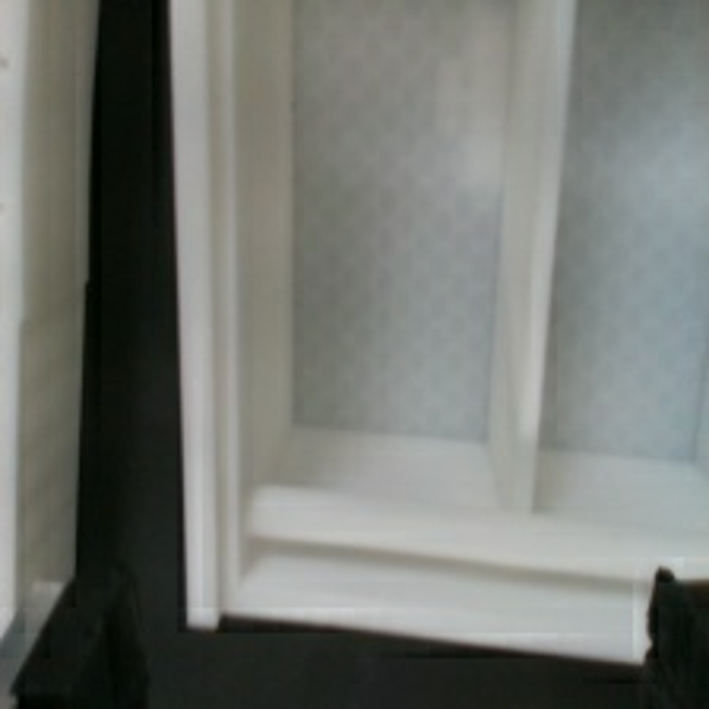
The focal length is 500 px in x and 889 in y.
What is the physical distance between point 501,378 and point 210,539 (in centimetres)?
8.7

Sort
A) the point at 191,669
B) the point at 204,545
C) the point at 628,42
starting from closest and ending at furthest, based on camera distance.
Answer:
the point at 204,545, the point at 628,42, the point at 191,669

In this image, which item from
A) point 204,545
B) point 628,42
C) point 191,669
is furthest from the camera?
point 191,669

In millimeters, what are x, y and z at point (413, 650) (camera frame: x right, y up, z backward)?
(18, -58, -172)

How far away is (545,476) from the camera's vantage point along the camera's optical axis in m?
0.146

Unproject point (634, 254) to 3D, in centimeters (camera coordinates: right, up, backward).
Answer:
(8.0, 1.5, -14.6)

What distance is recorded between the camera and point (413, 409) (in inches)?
6.24

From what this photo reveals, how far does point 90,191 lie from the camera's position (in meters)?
0.156

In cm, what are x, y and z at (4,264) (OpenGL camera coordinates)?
(-9.3, 1.2, -13.1)

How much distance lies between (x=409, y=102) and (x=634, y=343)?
0.078m

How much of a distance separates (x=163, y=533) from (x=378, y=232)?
0.094 meters

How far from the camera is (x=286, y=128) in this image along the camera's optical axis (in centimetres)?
14.8

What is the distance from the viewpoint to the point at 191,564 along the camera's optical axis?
4.08 inches

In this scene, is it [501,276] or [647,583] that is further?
[501,276]

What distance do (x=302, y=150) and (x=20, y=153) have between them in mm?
72

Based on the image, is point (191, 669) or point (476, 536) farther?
point (191, 669)

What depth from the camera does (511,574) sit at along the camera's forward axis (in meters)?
0.108

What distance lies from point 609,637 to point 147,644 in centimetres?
15.0

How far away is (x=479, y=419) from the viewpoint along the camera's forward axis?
0.516ft

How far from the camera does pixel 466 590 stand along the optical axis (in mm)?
107

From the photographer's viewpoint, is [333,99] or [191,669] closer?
[333,99]

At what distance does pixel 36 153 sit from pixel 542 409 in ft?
0.488

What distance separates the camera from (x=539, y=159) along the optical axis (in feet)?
0.391
